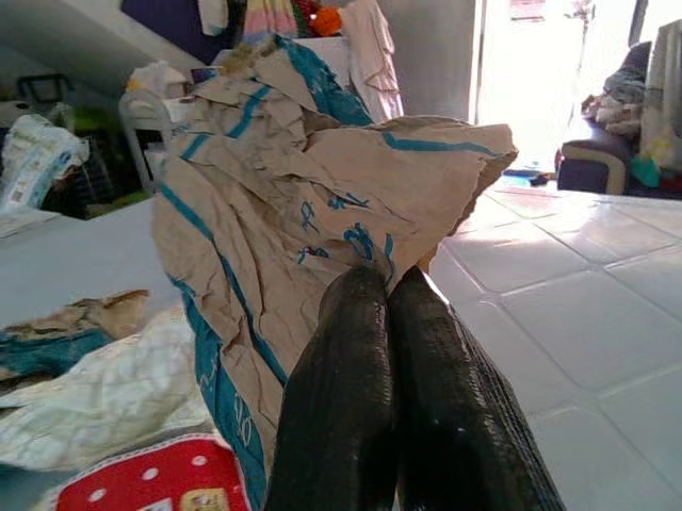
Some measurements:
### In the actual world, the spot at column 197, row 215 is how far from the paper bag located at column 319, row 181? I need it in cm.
4 cm

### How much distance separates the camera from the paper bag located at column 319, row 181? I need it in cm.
12 cm

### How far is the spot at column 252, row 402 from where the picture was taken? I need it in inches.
4 in

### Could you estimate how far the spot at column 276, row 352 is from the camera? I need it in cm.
11 cm

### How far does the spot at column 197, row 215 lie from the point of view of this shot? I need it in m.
0.13 m

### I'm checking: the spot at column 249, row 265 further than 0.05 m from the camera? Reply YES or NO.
YES

